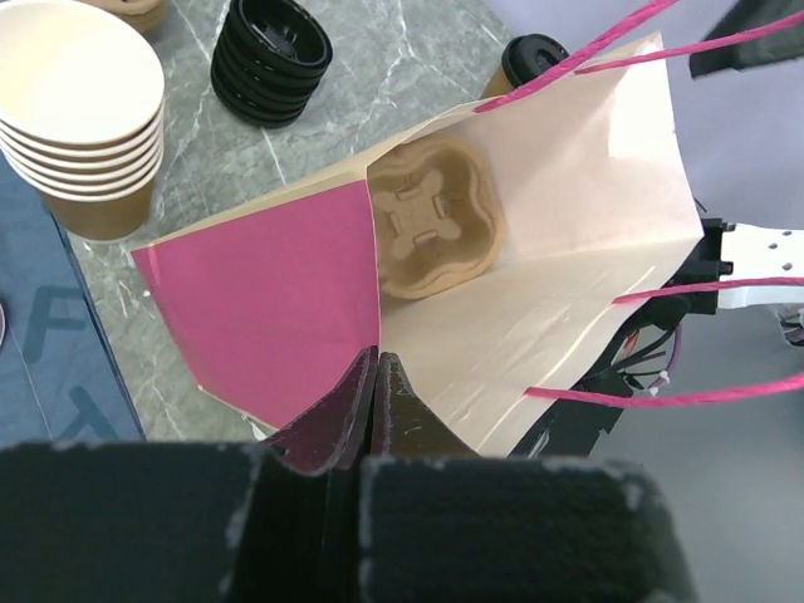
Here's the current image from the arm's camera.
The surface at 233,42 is 3.0 inches above the table.
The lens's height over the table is 15.7 inches.
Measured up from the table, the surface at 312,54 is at 2.6 inches.
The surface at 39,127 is 6.1 inches above the table.
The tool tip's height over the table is 10.3 inches.
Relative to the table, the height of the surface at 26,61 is 6.1 inches.
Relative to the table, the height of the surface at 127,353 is 0.0 inches.
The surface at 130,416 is 0.0 inches above the table.
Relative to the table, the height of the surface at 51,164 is 5.2 inches.
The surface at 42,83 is 6.0 inches above the table.
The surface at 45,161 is 5.2 inches above the table.
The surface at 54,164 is 5.2 inches above the table.
